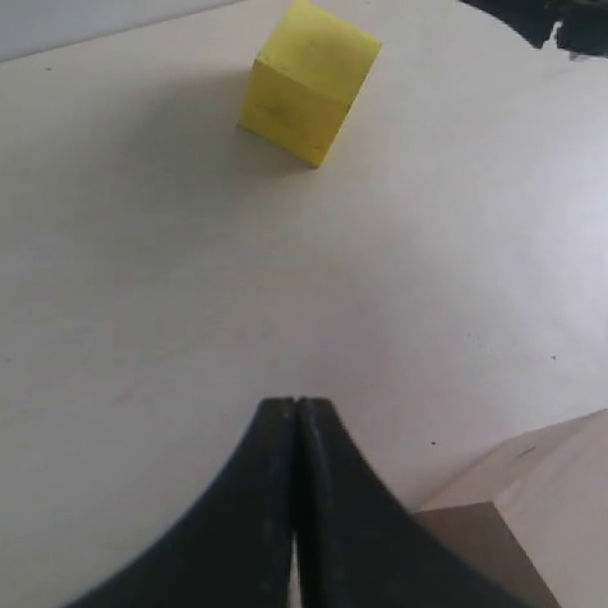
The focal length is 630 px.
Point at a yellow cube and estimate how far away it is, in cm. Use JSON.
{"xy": [313, 64], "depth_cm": 35.0}
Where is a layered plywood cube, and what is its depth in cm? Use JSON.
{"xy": [562, 516], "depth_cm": 26.7}
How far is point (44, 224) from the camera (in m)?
0.342
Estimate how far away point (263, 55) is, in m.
0.344
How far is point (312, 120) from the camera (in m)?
0.366
